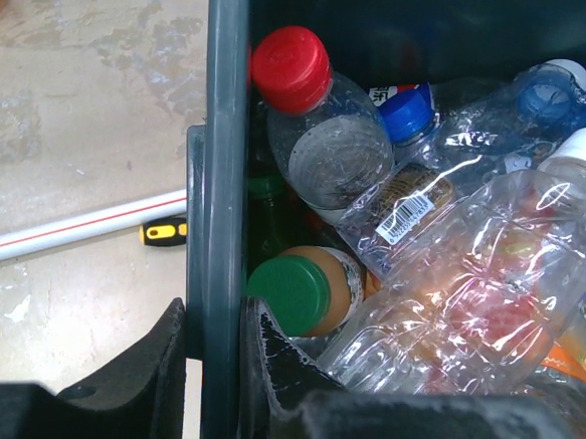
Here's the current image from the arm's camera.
Not the pixel distance, the real one: how far is the spot at pixel (204, 271) from the spot at pixel (549, 284)?
(A) 16.8 cm (B) 33.7 cm (C) 135.4 cm (D) 67.6 cm
A
depth of the spot at pixel (216, 7)
(A) 5.7 cm (B) 26.1 cm (C) 2.7 cm (D) 12.2 cm
D
So is the spot at pixel (29, 21) further from the camera than 25 cm, would you say?
(A) No (B) Yes
B
How much distance separates the camera from the spot at pixel (36, 169)?
(A) 20.6 cm (B) 44.2 cm (C) 94.6 cm (D) 9.6 cm
B
Camera-to-spot at pixel (341, 215) range?
(A) 23.1 cm (B) 81.6 cm (C) 43.4 cm (D) 153.4 cm
A
depth of the spot at pixel (204, 271)
(A) 8.2 cm (B) 11.8 cm (C) 16.8 cm
B
depth from camera for the spot at pixel (549, 284)
(A) 20.9 cm (B) 29.6 cm
A
